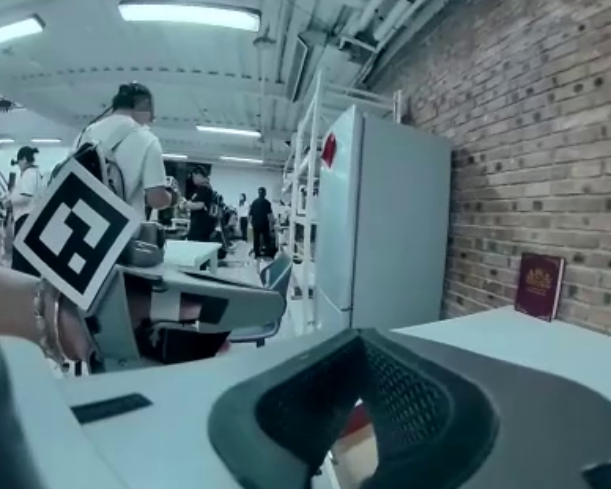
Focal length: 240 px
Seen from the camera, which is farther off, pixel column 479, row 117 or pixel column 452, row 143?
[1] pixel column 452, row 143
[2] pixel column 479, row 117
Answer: 1
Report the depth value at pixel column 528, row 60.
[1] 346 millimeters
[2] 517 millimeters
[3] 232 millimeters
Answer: 2
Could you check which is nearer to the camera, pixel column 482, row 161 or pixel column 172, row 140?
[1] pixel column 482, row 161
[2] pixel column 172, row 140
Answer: 1
